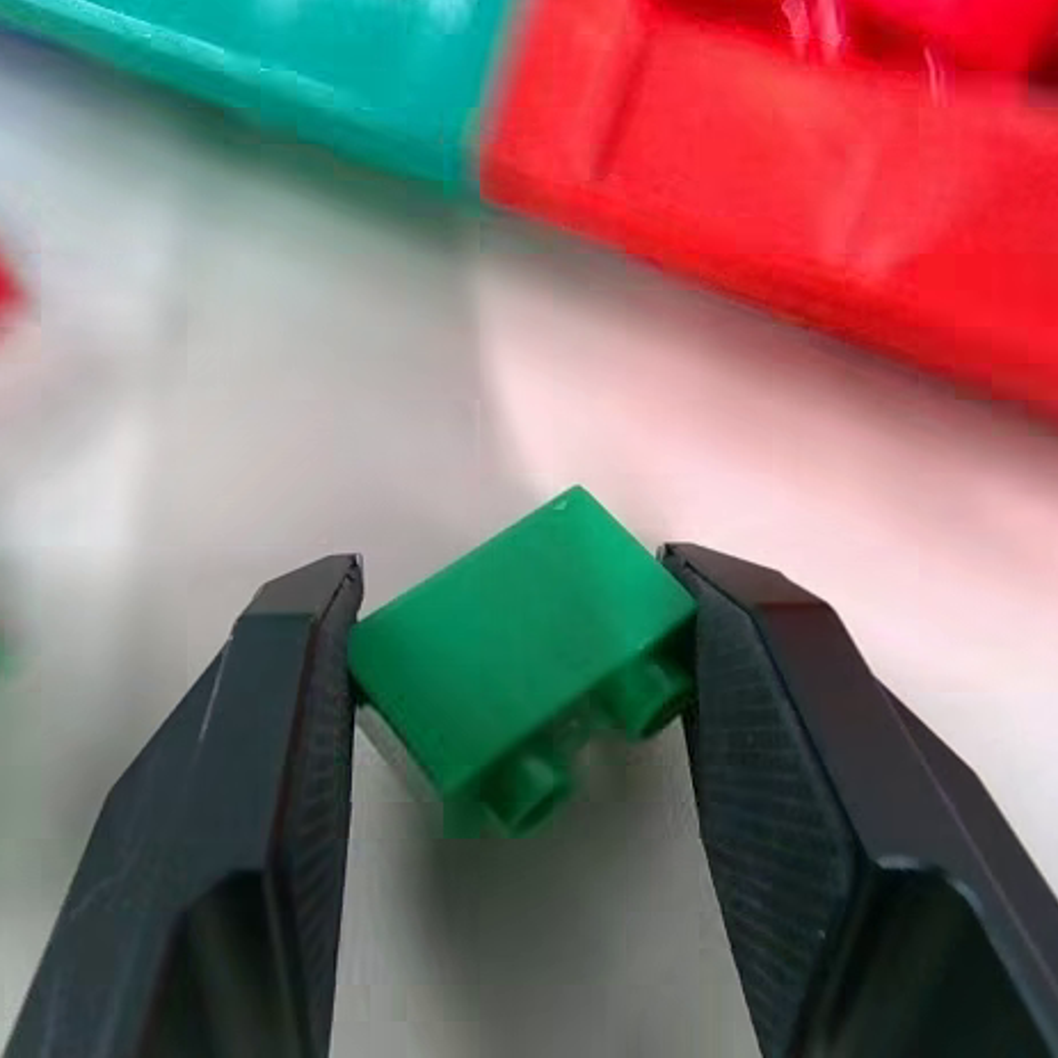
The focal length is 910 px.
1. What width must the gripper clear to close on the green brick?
The width of the green brick is 2.1 centimeters.
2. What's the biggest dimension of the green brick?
Along its longest axis, the green brick measures 3.0 centimeters.
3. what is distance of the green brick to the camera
The green brick appears at a camera distance of 8.5 centimeters.
